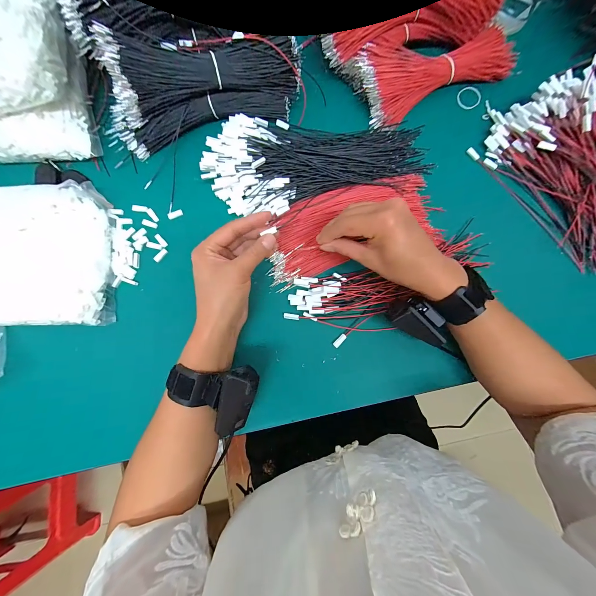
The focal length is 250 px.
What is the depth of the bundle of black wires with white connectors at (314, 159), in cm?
34.3
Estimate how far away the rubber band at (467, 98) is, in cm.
37.6
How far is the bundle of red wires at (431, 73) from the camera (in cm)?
36.0
